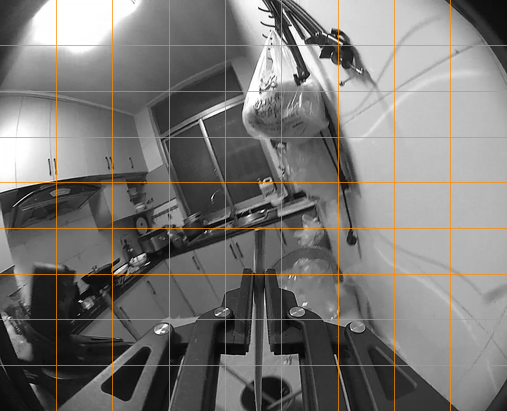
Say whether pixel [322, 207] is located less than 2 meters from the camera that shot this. yes
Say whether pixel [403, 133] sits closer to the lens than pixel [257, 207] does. yes
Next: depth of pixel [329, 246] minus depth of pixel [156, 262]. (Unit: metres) about -0.29 meters
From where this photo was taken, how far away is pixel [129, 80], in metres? about 1.23 meters
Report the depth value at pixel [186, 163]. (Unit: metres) about 2.07 meters
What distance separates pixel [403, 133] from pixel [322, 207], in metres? about 0.98 meters
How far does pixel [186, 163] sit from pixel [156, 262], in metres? about 1.17 meters
